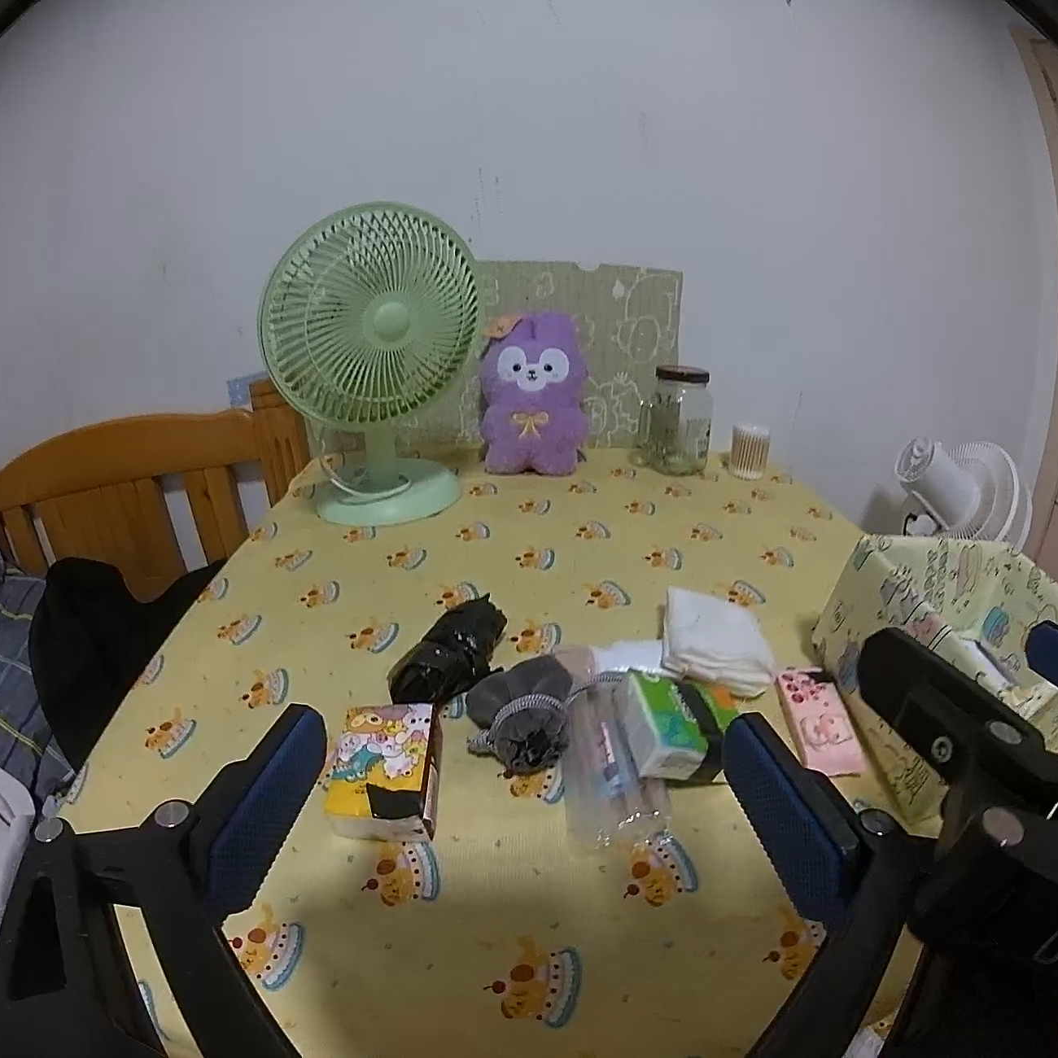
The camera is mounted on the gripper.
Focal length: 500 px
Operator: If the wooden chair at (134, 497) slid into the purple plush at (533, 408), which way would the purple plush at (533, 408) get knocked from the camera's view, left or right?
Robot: right
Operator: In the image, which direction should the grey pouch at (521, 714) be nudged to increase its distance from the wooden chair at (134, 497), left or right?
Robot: right
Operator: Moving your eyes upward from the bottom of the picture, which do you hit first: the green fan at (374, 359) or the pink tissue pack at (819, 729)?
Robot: the pink tissue pack
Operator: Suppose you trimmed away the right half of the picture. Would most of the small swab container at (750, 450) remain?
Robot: no
